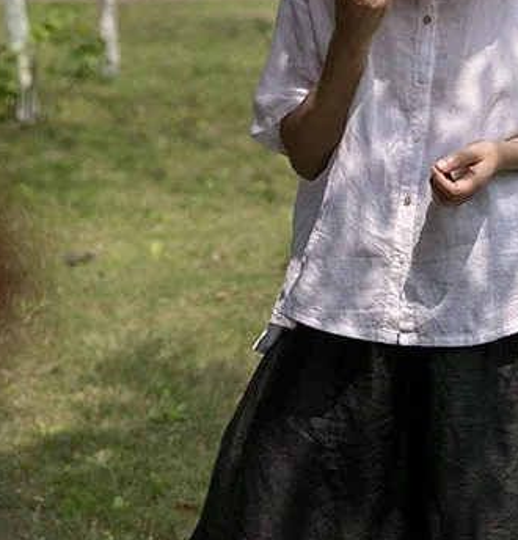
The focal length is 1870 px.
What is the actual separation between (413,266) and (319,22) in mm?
391

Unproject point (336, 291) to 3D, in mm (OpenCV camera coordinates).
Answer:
(118, 32, 2843)

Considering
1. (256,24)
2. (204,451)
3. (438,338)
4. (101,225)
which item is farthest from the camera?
(256,24)

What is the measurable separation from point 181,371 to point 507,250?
169 inches

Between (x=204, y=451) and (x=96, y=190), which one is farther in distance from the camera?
(x=96, y=190)

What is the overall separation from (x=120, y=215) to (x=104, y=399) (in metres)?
3.93

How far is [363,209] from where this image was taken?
2.83 metres

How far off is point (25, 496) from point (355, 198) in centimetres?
292

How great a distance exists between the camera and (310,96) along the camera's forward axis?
281 centimetres

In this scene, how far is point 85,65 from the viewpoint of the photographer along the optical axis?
13899 mm

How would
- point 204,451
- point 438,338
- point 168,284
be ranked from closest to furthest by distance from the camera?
point 438,338 < point 204,451 < point 168,284

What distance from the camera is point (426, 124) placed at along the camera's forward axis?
2.83 m

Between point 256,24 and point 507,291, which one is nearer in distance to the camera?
point 507,291

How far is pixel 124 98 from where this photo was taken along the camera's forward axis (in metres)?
15.8

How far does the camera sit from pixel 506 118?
9.33ft

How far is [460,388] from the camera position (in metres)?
2.84

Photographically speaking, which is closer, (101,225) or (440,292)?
(440,292)

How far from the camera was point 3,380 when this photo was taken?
6.88 m

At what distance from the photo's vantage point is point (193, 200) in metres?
11.0

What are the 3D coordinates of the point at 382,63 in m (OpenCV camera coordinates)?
(0.19, -0.31, 2.82)

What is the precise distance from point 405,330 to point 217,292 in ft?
18.7

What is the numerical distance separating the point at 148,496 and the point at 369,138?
2.89 m

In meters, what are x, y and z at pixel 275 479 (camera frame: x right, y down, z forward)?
(0.03, 0.33, 2.91)
